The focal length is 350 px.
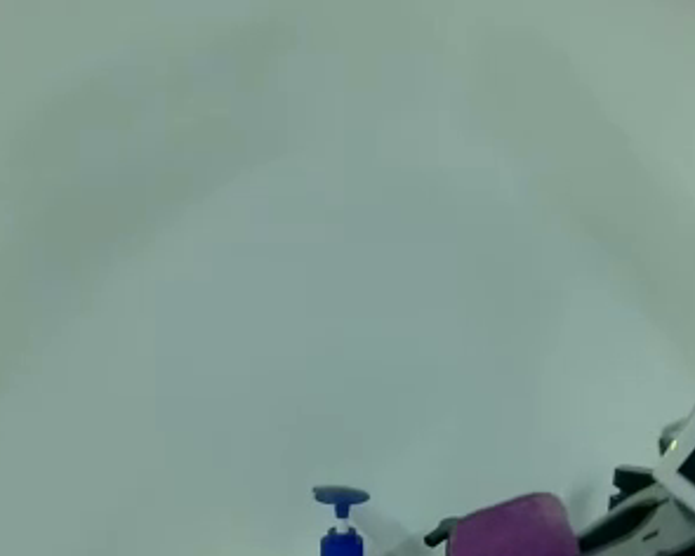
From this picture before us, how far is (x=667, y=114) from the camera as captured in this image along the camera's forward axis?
1.495ft

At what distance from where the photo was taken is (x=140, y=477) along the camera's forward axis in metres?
0.25

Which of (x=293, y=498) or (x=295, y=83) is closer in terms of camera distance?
(x=293, y=498)

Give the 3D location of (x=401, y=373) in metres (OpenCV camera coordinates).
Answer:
(0.044, 0.078, 0.288)

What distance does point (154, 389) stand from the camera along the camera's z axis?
270 millimetres

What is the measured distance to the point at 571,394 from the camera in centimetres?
29.2

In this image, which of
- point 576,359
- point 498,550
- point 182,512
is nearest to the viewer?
point 498,550

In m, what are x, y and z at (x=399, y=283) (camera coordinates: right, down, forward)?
(0.044, 0.004, 0.312)

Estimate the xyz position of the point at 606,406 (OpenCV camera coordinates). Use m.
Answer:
(0.269, 0.121, 0.291)

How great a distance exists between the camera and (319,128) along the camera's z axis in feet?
1.17

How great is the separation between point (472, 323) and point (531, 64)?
37.4 centimetres

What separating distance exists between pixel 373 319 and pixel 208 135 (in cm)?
23.3

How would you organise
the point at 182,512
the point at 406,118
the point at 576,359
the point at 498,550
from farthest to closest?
the point at 406,118, the point at 576,359, the point at 182,512, the point at 498,550

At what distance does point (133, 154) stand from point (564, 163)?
447 mm

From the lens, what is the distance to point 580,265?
0.34m

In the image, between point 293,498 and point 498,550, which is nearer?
point 498,550

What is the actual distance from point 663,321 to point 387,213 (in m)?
0.36

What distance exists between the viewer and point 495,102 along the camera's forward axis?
15.55 inches

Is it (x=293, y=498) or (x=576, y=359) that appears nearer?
(x=293, y=498)

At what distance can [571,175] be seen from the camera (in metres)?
0.38

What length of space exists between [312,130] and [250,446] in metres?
0.29

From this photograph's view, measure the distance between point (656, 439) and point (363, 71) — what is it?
1.740 ft

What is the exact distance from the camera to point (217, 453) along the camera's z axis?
0.842ft
